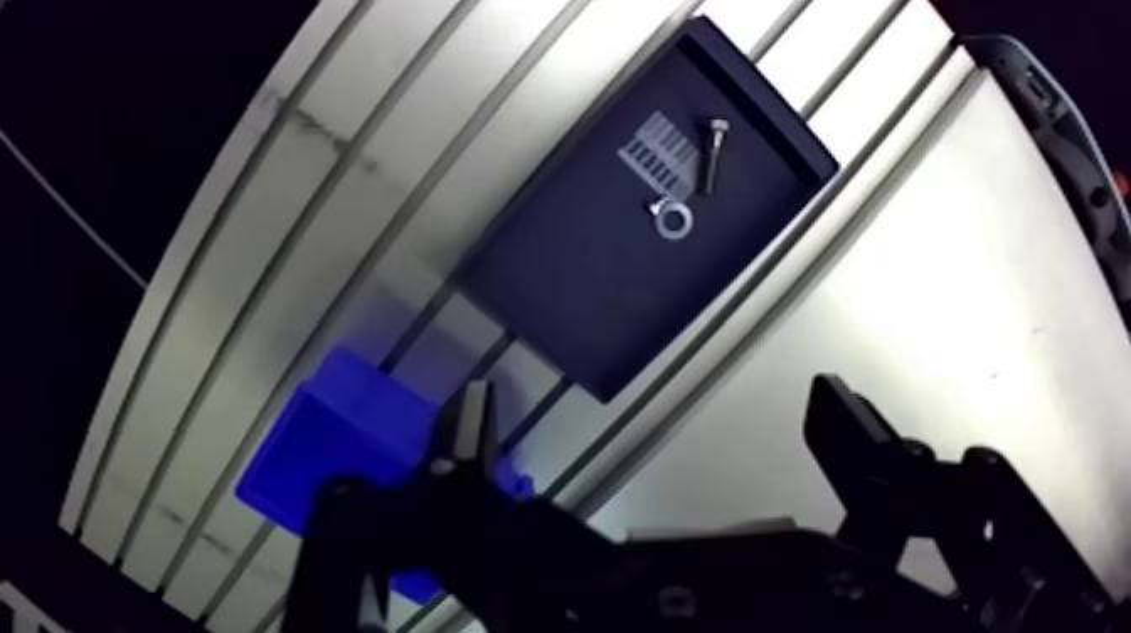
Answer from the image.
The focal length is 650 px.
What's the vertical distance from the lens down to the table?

383 mm.

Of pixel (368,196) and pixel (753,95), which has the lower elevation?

Pixel (368,196).

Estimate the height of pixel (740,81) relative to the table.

23 mm.

